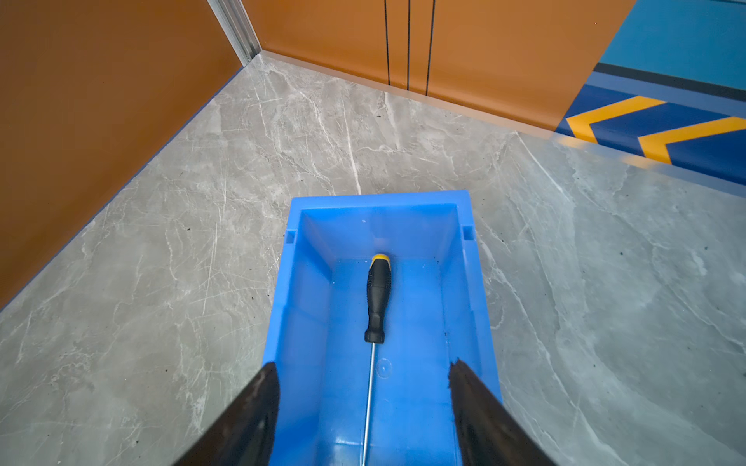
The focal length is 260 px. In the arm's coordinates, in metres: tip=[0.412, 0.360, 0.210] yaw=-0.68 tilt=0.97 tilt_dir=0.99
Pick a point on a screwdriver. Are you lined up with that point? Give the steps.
Screwdriver: pixel (379, 272)
Spot straight below the gripper: (391, 376)
Gap right in the image ≈ -0.007 m
Gap up in the image ≈ 0.092 m
Image right, in the arm's axes = (cos(yaw), sin(yaw)) = (cos(-0.68), sin(-0.68)) = (0.778, -0.629)
Image up, in the arm's axes = (-sin(yaw), cos(yaw)) = (0.629, 0.778)
Move = gap right · image right + gap up · image up = -0.007 · (0.778, -0.629) + 0.092 · (0.629, 0.778) = (0.052, 0.076) m
Target = tip + move = (0.412, 0.360) + (0.052, 0.076) = (0.464, 0.436) m
Distance to move = √(0.052² + 0.076²) = 0.092 m
Lined up (within 0.02 m)? 0.092 ≥ 0.02, so no
